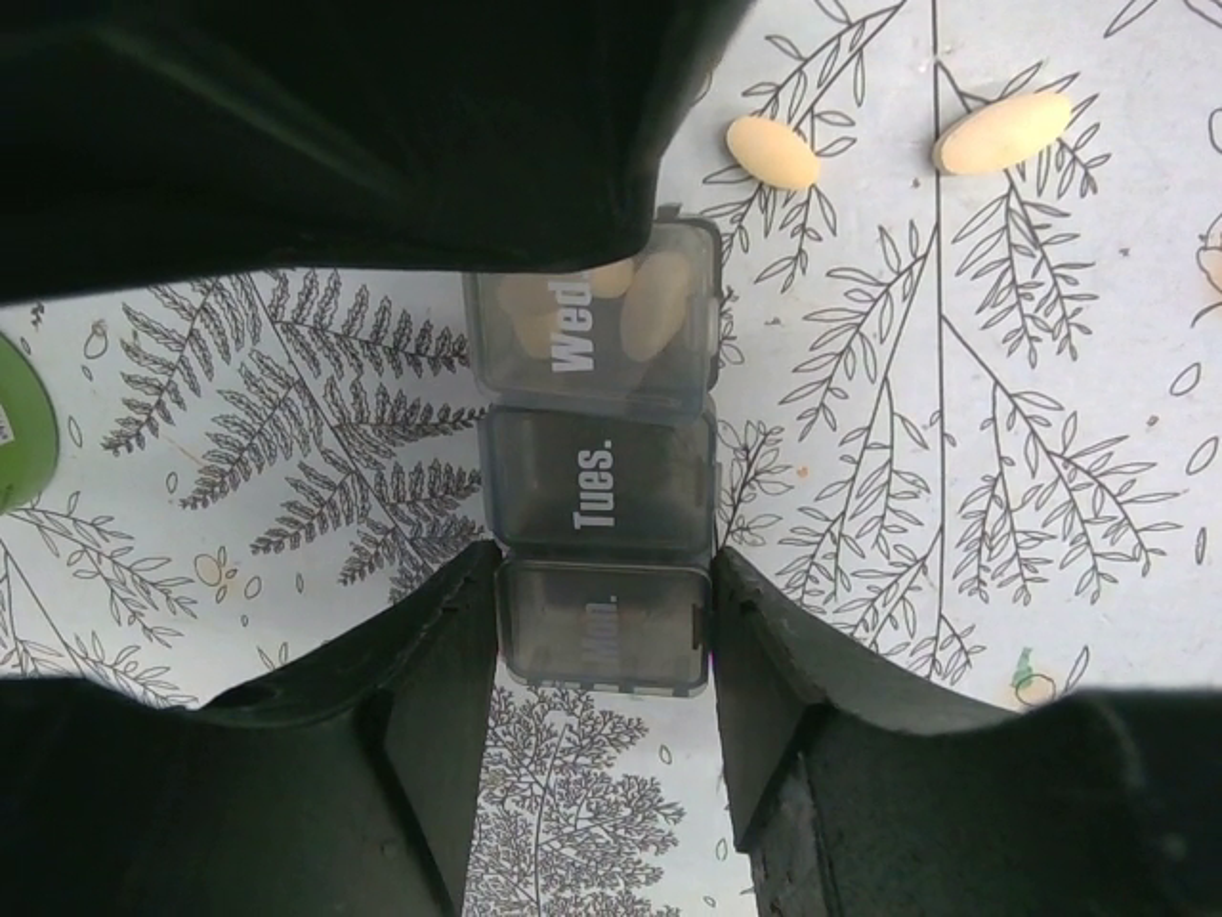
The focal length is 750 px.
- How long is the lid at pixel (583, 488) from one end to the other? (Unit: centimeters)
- 3.9 cm
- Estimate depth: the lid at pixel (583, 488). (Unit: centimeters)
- 12.5 cm
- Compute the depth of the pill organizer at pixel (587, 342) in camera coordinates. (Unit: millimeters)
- 113 mm
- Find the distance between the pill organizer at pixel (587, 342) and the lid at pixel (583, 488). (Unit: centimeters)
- 2.5 cm
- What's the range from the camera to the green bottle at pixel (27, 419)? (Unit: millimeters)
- 151 mm
